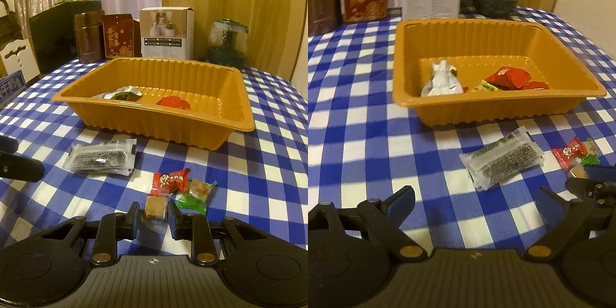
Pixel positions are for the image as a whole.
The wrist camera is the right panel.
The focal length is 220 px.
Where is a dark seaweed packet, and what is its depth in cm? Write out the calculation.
Location: (502, 160)
Opposite edges: (495, 141), (512, 177)
Size in the image = √((512 - 495)² + (177 - 141)²) = 40 px
Actual size ≈ 4.2 cm
Depth = focal length × actual size / size in the image = 220 × 4.2 / 40 = 23.1 cm
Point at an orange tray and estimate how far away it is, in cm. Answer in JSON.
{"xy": [540, 93], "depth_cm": 23.0}
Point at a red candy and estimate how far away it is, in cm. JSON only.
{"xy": [568, 152], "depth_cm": 25.1}
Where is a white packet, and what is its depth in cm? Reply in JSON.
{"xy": [441, 79], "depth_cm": 27.3}
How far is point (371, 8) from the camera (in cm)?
40.5
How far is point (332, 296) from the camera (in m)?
0.035
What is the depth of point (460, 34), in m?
0.346
